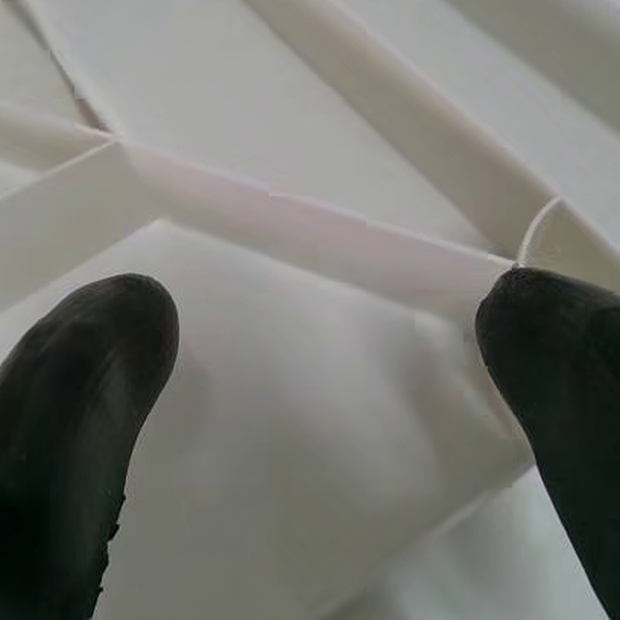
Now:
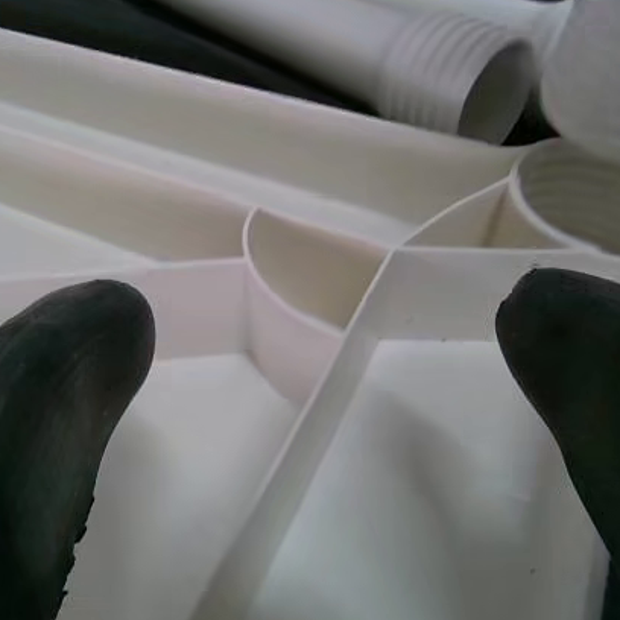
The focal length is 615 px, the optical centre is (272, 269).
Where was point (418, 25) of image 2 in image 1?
out of view
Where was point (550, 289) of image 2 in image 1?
on the gripper
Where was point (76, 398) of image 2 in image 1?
on the gripper
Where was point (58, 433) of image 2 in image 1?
on the gripper
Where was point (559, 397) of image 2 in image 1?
on the gripper
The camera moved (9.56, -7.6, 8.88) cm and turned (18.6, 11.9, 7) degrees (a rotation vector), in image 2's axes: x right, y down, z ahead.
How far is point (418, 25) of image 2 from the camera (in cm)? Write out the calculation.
Match in image 1: out of view, so can't triangulate
Estimated depth ≈ 20.9 cm
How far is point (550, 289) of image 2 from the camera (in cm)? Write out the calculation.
Match in image 1: it moves with the camera, so can't triangulate
Estimated depth ≈ 9.0 cm
